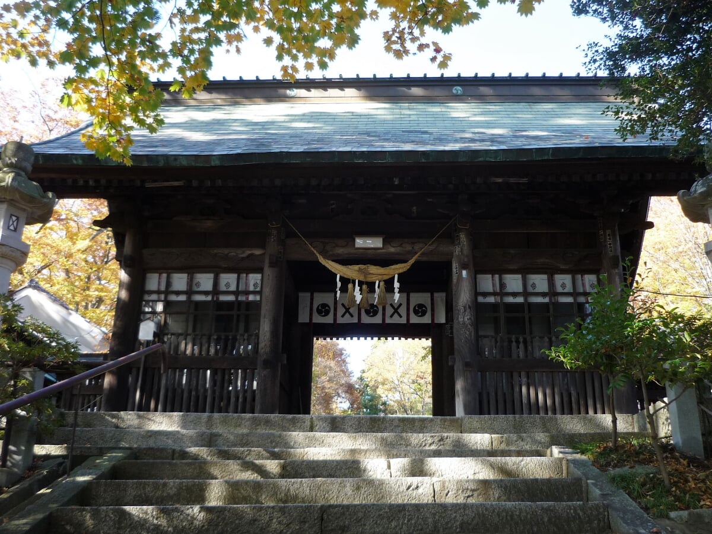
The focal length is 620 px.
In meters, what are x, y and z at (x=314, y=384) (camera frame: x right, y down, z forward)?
(-2.13, 6.09, 32.03)

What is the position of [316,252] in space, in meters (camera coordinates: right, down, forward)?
(-0.60, -0.22, 9.45)

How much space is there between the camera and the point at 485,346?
9117 mm

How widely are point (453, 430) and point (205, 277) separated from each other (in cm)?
478

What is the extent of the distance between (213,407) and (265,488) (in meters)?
4.24

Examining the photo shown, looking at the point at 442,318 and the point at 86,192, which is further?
the point at 442,318

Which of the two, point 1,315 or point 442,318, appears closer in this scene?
point 1,315

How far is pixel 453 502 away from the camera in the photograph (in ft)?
15.0

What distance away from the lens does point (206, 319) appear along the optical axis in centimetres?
959

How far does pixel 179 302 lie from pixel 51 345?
365cm

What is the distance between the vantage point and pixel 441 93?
14.2 metres

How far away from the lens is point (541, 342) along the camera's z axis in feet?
29.8

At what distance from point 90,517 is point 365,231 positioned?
6.12 metres

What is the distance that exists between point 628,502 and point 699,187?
147 inches

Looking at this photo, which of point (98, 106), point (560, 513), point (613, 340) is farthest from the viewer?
point (98, 106)

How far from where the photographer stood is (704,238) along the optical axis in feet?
63.0

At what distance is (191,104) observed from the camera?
13836mm

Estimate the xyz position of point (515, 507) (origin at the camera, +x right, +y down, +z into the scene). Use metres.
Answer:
(1.15, 1.74, 4.48)

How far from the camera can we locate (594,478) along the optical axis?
5.09 metres

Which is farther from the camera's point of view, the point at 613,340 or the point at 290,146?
the point at 290,146

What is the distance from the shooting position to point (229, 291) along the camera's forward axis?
9.61 m

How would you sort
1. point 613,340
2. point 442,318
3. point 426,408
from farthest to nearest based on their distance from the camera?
1. point 426,408
2. point 442,318
3. point 613,340

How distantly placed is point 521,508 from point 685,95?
4.79 meters
